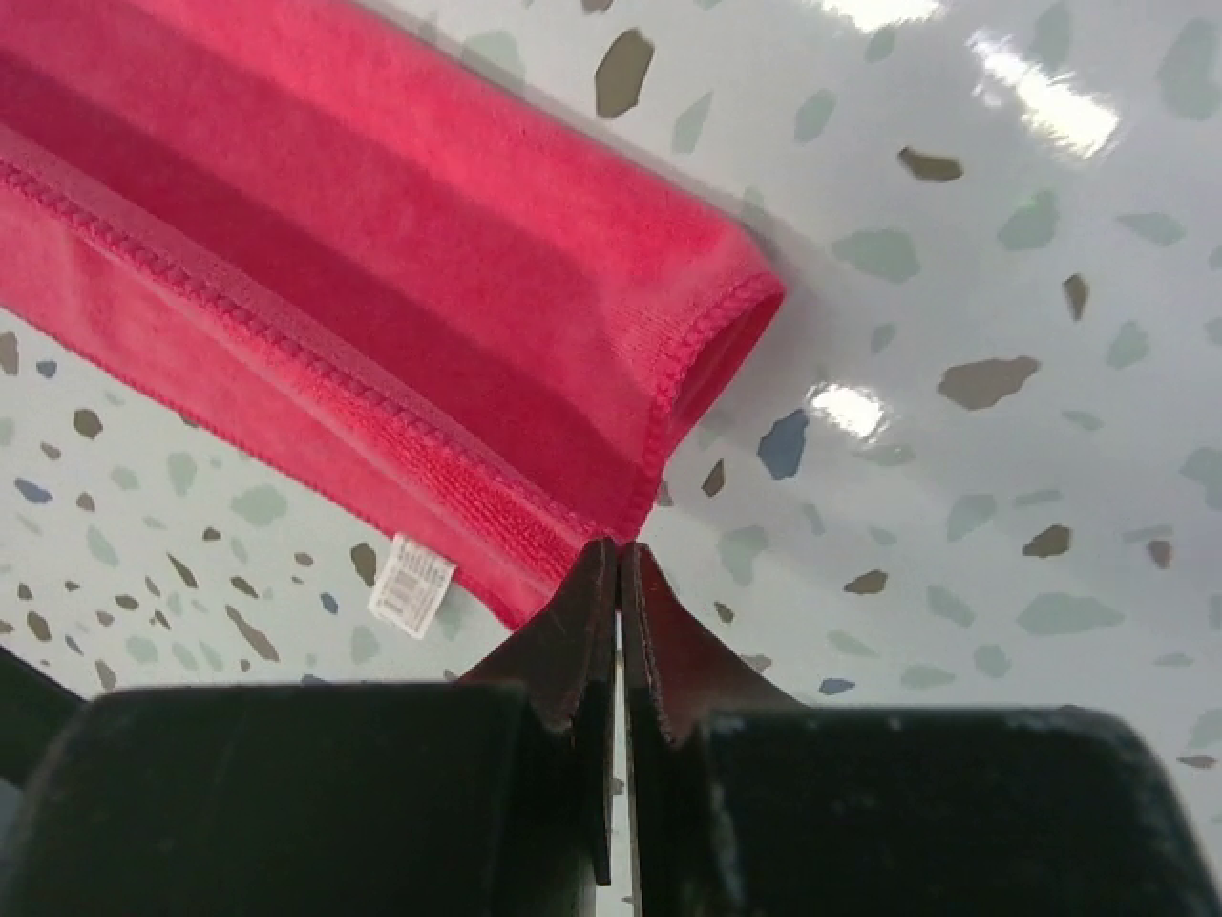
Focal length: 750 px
What depth does the camera see the white label @ 413,581 at? Report lengths in m. -> roughly 0.269 meters
Planning a pinch grasp on the white label @ 413,581: how wide is it? Report lengths in m. -> roughly 0.025 meters
Camera distance of the pink towel @ 440,306? Report lengths in m. -> roughly 0.198 meters
